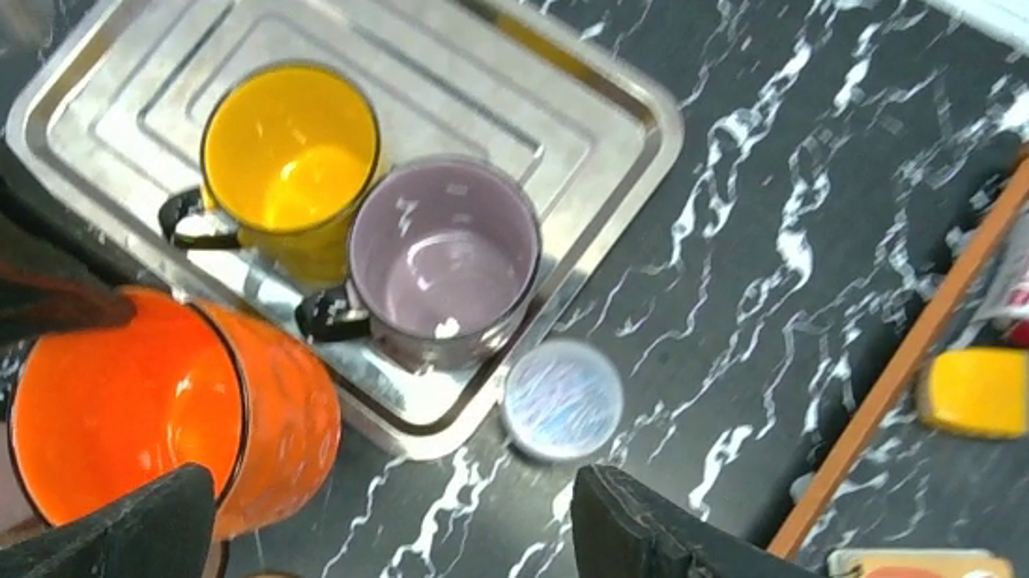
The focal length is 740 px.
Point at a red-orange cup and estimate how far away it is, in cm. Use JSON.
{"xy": [199, 382], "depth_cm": 28.5}
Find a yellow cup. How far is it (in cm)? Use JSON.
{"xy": [290, 139], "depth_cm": 40.8}
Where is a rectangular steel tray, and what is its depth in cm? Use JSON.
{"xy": [464, 73], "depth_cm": 44.1}
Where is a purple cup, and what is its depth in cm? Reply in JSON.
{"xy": [444, 242], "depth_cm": 41.1}
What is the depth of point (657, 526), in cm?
10.5
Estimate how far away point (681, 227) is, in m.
0.418
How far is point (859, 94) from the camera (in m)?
0.421
